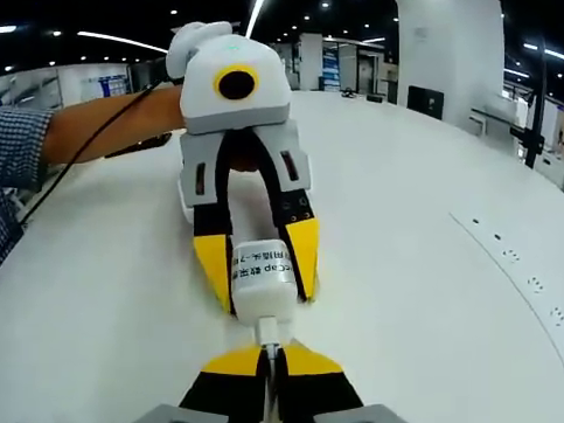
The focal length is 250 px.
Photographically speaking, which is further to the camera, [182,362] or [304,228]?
[304,228]

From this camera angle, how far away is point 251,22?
475.2 centimetres

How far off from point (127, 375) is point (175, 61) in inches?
8.02

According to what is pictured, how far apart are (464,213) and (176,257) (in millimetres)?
318

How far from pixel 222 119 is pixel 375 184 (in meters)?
0.220

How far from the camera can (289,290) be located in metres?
0.123

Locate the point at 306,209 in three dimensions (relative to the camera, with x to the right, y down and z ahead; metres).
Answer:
(0.016, -0.001, 0.160)

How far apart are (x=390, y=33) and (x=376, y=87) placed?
323.8cm

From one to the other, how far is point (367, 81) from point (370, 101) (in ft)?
17.456

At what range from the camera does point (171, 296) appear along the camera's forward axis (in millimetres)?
153

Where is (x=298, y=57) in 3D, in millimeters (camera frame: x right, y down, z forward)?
(475, -4048, 5568)

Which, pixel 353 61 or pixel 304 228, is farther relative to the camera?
pixel 353 61

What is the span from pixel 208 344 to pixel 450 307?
16.5 cm

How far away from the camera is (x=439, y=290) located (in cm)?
15.2

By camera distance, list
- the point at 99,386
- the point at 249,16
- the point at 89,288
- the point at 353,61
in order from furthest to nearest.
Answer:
the point at 353,61 > the point at 249,16 > the point at 89,288 > the point at 99,386

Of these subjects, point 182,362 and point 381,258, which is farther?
point 381,258

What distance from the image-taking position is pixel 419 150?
45.5 cm

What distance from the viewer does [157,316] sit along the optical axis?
137mm

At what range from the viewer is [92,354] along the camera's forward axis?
10.3 centimetres

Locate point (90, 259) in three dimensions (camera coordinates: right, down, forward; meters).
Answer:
(-0.181, 0.044, 0.179)

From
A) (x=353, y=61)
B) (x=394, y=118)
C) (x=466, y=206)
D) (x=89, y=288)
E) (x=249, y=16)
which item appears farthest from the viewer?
(x=353, y=61)

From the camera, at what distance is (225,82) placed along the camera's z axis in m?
0.131

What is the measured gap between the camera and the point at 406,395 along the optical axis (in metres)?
0.091
